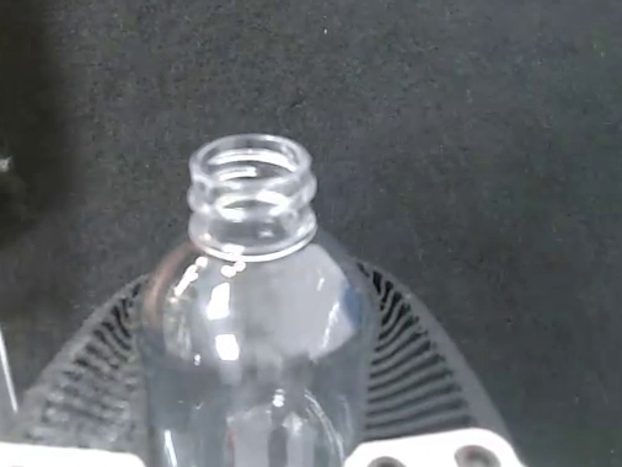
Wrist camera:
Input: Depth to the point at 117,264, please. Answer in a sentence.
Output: Seen from the camera, the point at 117,264 lies at a depth of 19.8 centimetres.
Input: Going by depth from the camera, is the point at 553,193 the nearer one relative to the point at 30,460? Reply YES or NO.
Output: NO.
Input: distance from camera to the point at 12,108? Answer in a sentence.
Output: In camera coordinates, the point at 12,108 has a depth of 21.1 centimetres.
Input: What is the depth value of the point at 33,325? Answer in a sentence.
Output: The point at 33,325 has a depth from the camera of 18.9 centimetres.
